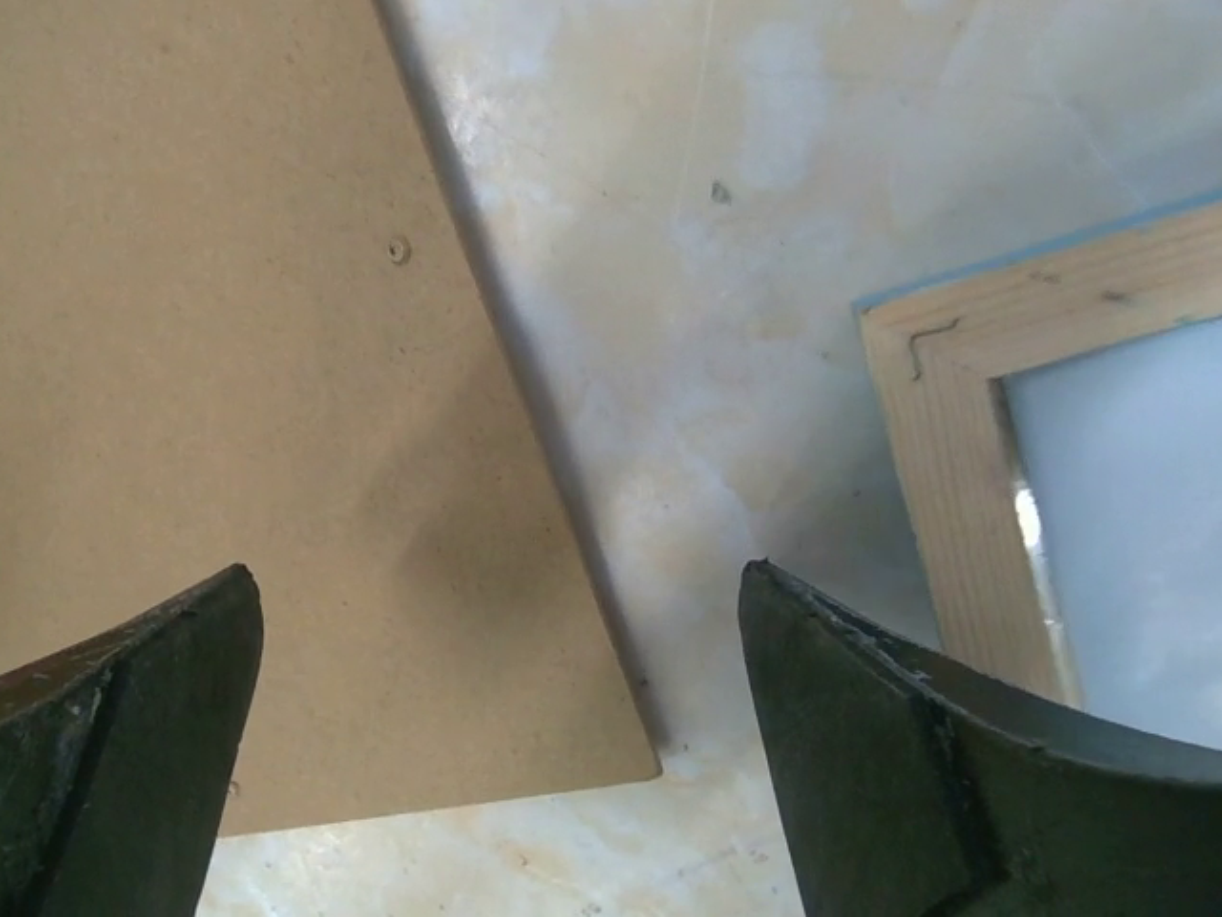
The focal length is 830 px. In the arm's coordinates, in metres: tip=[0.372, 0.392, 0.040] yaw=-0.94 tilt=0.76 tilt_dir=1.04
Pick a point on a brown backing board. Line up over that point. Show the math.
Brown backing board: pixel (96, 377)
Going straight down, the gripper lands at: (531, 552)
Offset right in the picture ~ -0.109 m
Offset up in the picture ~ 0.032 m
Picture right, in the arm's axes = (cos(yaw), sin(yaw)) = (cos(-0.94), sin(-0.94)) = (0.590, -0.808)
Picture up, in the arm's axes = (-sin(yaw), cos(yaw)) = (0.808, 0.590)
Move = offset right * picture right + offset up * picture up = -0.109 * (0.590, -0.808) + 0.032 * (0.808, 0.590) = (-0.038, 0.107) m
New position = tip + move = (0.372, 0.392) + (-0.038, 0.107) = (0.334, 0.499) m
Distance to move = sqrt((-0.038)**2 + 0.107**2) = 0.114 m
Lined up to begin with (within 0.02 m)? 0.114 >= 0.02, so no
